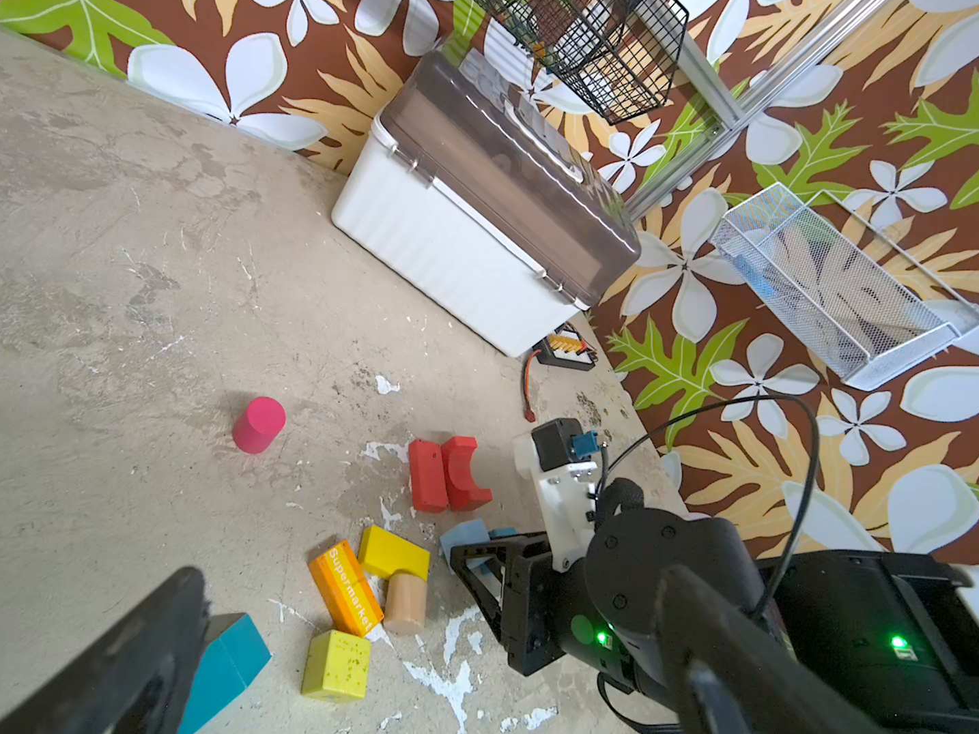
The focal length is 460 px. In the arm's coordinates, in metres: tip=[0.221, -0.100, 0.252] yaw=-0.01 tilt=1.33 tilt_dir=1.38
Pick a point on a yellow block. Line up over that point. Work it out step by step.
Yellow block: pixel (387, 555)
Where the gripper would land: below the picture
Error right in the picture ≈ 0.129 m
Error up in the picture ≈ 0.113 m
Picture right, in the arm's axes = (cos(yaw), sin(yaw)) = (cos(-0.01), sin(-0.01)) = (1.000, -0.010)
Picture up, in the arm's axes = (-sin(yaw), cos(yaw)) = (0.010, 1.000)
Move = error right × picture right + error up × picture up = 0.129 × (1.000, -0.010) + 0.113 × (0.010, 1.000) = (0.130, 0.112) m
New position = tip + move = (0.221, -0.100) + (0.130, 0.112) = (0.351, 0.012) m
Length of the move = √(0.130² + 0.112²) = 0.172 m
Lined up before the move (within 0.02 m)? 0.172 ≥ 0.02, so no
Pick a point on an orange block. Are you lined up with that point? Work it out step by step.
Orange block: pixel (336, 572)
Where the gripper would land: below the picture
Error right in the picture ≈ 0.088 m
Error up in the picture ≈ 0.093 m
Picture right, in the arm's axes = (cos(yaw), sin(yaw)) = (cos(-0.01), sin(-0.01)) = (1.000, -0.010)
Picture up, in the arm's axes = (-sin(yaw), cos(yaw)) = (0.010, 1.000)
Move = error right × picture right + error up × picture up = 0.088 × (1.000, -0.010) + 0.093 × (0.010, 1.000) = (0.089, 0.092) m
New position = tip + move = (0.221, -0.100) + (0.089, 0.092) = (0.310, -0.008) m
Length of the move = √(0.089² + 0.092²) = 0.128 m
Lined up (within 0.02 m)? 0.128 ≥ 0.02, so no
